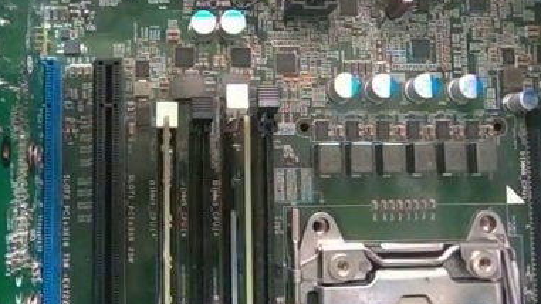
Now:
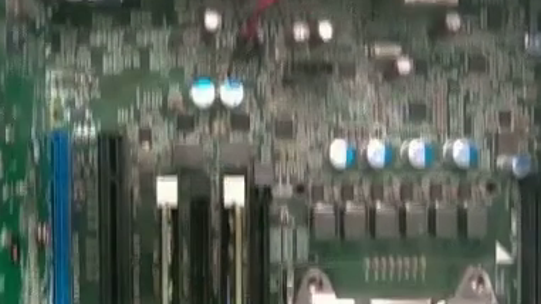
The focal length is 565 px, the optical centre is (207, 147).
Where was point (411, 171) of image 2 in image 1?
[416, 108]
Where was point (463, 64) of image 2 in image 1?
[464, 3]
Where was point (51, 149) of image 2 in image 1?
[44, 75]
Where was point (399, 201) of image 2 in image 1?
[406, 137]
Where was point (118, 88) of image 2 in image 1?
[115, 21]
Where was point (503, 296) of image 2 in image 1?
[516, 239]
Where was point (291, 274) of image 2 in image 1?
[296, 215]
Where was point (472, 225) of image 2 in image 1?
[481, 159]
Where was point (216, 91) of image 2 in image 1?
[217, 21]
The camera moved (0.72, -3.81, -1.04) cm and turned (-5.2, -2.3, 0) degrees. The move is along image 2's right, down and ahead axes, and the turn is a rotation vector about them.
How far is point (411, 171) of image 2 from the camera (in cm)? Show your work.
Same point in image 1: (416, 108)
Lens distortion: small
Corrected for the turn = (416, 108) rotated by (5.2, 2.3, 0) degrees = (445, 55)
Parallax in y = 55 - 171 = -116 px
Pixels from centre = 55 - 147 = -92 px
Depth = (focal length * move down - pixels from centre * move ahead) / parallax = (565 * (-3.81) - (-92) * (-1.04)) / (-116) = (-2152.65 - 95.68) / (-116) = -2248.33 / (-116) = 19.4 cm
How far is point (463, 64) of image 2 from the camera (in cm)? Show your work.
Same point in image 1: (464, 3)
Lens distortion: small
Corrected for the turn = (464, 3) rotated by (5.2, 2.3, 0) degrees = (500, -57)
Parallax in y = -57 - 64 = -121 px
Pixels from centre = -57 - 147 = -204 px
Depth = (focal length * move down - pixels from centre * move ahead) / parallax = (565 * (-3.81) - (-204) * (-1.04)) / (-121) = (-2152.65 - 212.16) / (-121) = -2364.81 / (-121) = 19.5 cm
